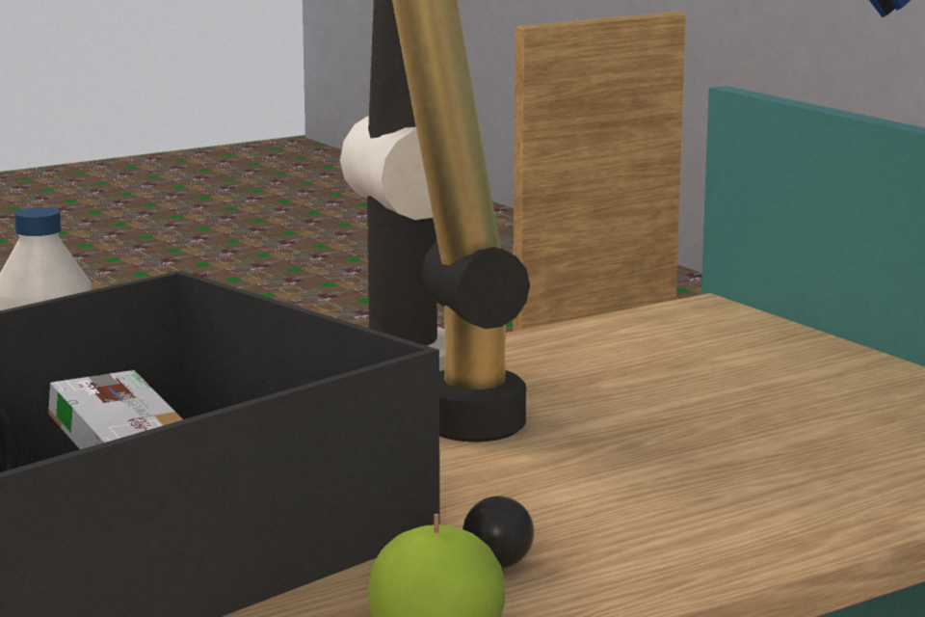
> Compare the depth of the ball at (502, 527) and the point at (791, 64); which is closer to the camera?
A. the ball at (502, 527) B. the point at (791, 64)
A
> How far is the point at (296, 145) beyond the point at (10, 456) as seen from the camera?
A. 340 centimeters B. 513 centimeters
B
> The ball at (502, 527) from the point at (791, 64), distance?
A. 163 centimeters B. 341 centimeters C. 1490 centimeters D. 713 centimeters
B
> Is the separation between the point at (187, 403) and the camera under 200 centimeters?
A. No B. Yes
B
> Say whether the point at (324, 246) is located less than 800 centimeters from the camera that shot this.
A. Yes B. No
A
